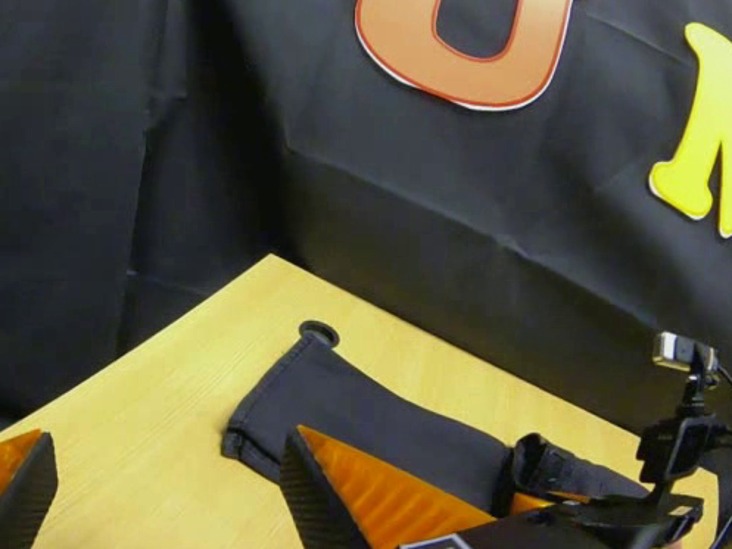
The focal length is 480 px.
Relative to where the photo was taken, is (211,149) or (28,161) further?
(211,149)

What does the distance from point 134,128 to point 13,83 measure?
19.5 centimetres

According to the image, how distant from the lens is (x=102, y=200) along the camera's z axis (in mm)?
607

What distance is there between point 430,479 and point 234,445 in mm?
199

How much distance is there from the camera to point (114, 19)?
47.3 centimetres

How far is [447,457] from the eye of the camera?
463mm

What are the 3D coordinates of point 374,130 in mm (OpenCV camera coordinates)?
(21, -209, 593)

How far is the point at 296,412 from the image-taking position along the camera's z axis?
0.417 metres

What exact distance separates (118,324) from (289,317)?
39.0cm

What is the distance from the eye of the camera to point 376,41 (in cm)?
54.8

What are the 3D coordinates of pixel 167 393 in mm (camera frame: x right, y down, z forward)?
(-165, 121, 371)

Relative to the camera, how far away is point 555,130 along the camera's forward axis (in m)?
0.551

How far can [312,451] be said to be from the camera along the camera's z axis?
0.445 feet

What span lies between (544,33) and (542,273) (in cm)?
34.8

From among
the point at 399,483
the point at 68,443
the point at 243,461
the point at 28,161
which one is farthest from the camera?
the point at 28,161

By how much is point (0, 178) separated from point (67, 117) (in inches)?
5.37

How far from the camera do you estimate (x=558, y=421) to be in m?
0.650

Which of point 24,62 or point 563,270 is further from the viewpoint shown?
point 563,270

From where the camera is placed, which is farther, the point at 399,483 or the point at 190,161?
the point at 190,161

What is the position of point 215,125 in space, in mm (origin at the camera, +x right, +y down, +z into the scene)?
(-207, -247, 628)

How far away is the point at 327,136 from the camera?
0.605 meters

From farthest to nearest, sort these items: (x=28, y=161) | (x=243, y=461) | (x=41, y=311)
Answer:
(x=41, y=311) → (x=28, y=161) → (x=243, y=461)

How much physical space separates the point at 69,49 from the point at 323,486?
0.626m
